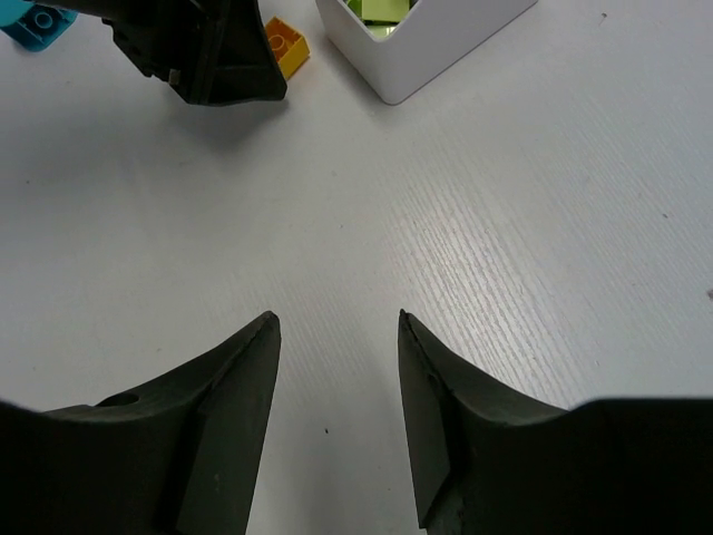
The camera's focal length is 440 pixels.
<question>The orange lego @ 284,47 or point 388,517: which one is farther away from the camera? Use a full sentence.</question>
<answer>In this photo, of the orange lego @ 284,47 and point 388,517, the more distant one is the orange lego @ 284,47.</answer>
<question>What's the distance from my viewpoint to point 582,247? (in cm) Tell me briefly.</question>
<answer>The depth at point 582,247 is 28.3cm.</answer>
<question>Point 137,251 — depth? (in cm) Tell me briefly.</question>
<answer>Measured from the camera, point 137,251 is 33.4cm away.</answer>
<question>Estimate the camera's range to the cyan lego @ 33,18. (in cm) Tell me briefly.</question>
<answer>Measured from the camera, the cyan lego @ 33,18 is 36.8cm away.</answer>
<question>How far away from the viewer does point 118,154 sit? (in cm) Tell me briefly.</question>
<answer>The camera sees point 118,154 at a depth of 35.4cm.</answer>
<question>point 638,19 further than 60cm from cam
Write 1 for yes and 0 for no.</question>
<answer>0</answer>
<question>Compute the norm of the vector from the orange lego @ 284,47 to the cyan lego @ 33,18. (in cm) Use a full sentence.</question>
<answer>A straight line from the orange lego @ 284,47 to the cyan lego @ 33,18 would be 23.0cm long.</answer>
